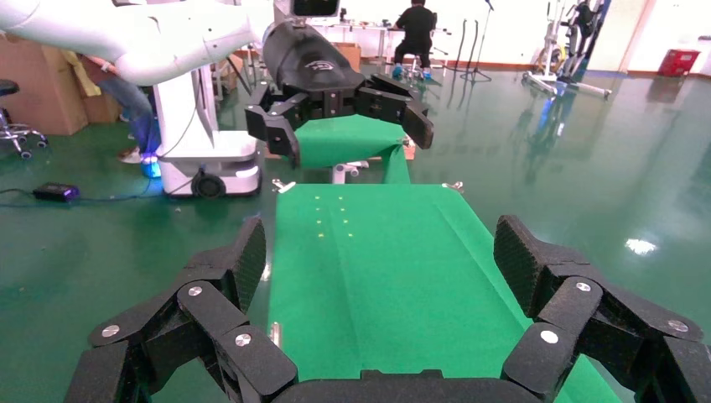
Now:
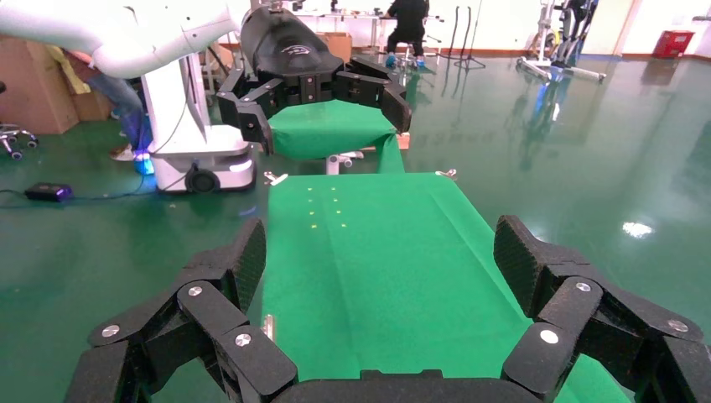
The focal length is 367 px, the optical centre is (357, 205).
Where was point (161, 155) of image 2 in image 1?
[169, 159]
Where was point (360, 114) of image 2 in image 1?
[369, 124]
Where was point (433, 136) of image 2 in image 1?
[437, 147]
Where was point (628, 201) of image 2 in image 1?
[632, 217]
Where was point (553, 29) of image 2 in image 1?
[559, 45]
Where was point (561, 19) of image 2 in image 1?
[567, 35]
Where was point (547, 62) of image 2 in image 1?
[553, 77]
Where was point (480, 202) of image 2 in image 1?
[483, 215]
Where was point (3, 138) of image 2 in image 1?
[14, 137]
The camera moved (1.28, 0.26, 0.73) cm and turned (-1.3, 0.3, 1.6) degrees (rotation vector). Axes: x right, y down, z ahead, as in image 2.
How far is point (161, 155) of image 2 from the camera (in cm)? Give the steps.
In image 1: (169, 159)
Lens distortion: small
With the camera's turn undone = (169, 159) rotated by (1.3, -0.3, -1.6) degrees = (165, 156)
Parallax in x = 165 - 161 = 4 px, too small to triangulate
Estimated depth ~ 197.9 cm
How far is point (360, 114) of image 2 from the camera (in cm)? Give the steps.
In image 1: (369, 124)
Lens distortion: small
With the camera's turn undone = (369, 124) rotated by (1.3, -0.3, -1.6) degrees = (365, 115)
Parallax in x = 365 - 360 = 5 px, too small to triangulate
Estimated depth ~ 169.7 cm
